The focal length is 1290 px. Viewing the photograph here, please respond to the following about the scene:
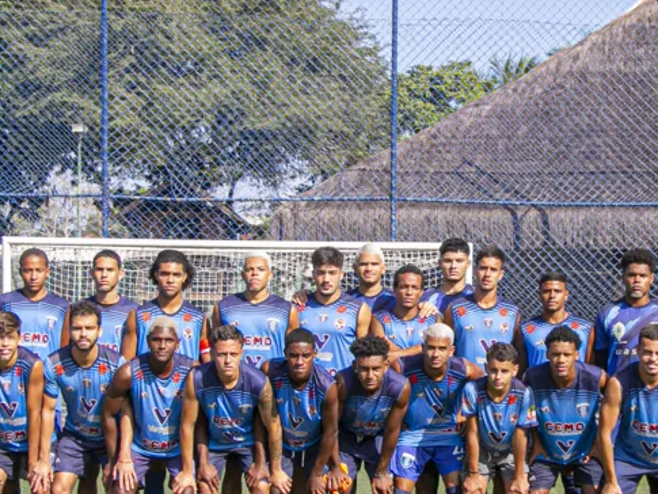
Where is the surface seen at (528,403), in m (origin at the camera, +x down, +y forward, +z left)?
(0.85, 6.93, -1.08)

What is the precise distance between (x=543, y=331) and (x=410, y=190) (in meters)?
4.97

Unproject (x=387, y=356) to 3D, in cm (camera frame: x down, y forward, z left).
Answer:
(60, 703, -32)

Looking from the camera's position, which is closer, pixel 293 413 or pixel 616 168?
pixel 293 413

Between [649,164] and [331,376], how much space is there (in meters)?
6.19

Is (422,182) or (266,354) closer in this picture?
(266,354)

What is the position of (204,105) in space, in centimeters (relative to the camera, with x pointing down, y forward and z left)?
(-130, 1208, 114)

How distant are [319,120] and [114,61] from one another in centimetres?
196

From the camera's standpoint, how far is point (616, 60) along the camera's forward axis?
43.9 feet

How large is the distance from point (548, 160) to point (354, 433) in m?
6.11

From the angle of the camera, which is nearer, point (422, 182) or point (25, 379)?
point (25, 379)

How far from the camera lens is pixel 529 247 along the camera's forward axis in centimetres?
1204

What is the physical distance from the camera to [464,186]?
40.5 ft

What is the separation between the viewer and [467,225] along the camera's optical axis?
39.2ft

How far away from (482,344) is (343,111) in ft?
16.4

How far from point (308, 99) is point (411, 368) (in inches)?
219

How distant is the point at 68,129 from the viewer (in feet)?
41.1

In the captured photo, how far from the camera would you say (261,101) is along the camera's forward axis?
12.2 m

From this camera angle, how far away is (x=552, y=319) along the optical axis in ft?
24.6

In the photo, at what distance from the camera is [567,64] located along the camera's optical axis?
13.8 m

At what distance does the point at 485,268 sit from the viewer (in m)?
7.71
